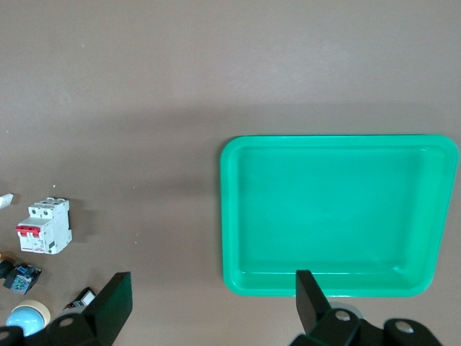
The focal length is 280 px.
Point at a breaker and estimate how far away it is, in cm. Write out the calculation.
Pixel: (44, 233)
Endpoints: (41, 200), (45, 253)
Size in pixels = √((45 - 41)² + (253 - 200)²) = 53 px
Physical size ≈ 8.1 cm
Distance = focal length · physical size / size in pixels = 280 · 8.1 / 53 = 42.8 cm
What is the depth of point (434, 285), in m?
0.47
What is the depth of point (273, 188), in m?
0.43
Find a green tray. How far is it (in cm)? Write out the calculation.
Pixel: (349, 209)
Endpoints: (222, 216), (446, 215)
Size in pixels = √((446 - 222)² + (216 - 215)²) = 224 px
Physical size ≈ 33.1 cm
Distance = focal length · physical size / size in pixels = 280 · 33.1 / 224 = 41.4 cm
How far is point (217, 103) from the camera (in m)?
0.40
